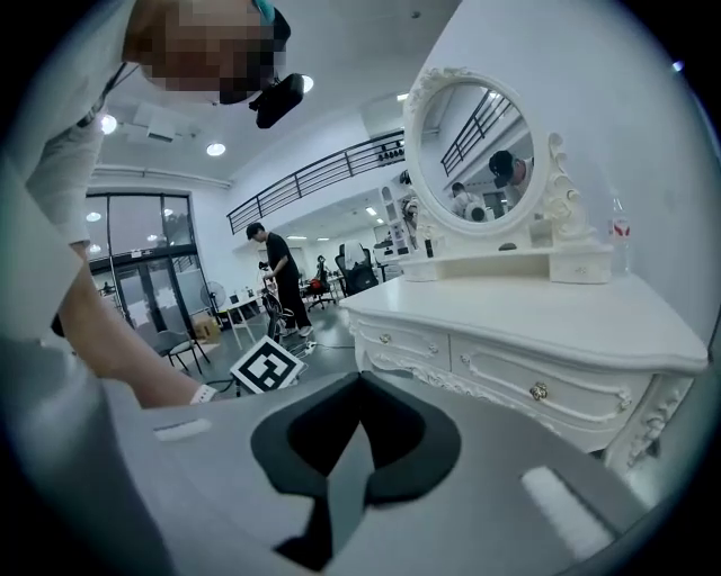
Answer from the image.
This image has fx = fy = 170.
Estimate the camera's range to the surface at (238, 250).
Roughly 5.14 metres
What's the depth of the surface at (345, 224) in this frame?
Roughly 5.23 metres
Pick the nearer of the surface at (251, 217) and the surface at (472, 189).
The surface at (472, 189)
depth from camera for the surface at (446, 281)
Roughly 0.59 metres
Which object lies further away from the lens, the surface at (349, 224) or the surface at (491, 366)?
The surface at (349, 224)
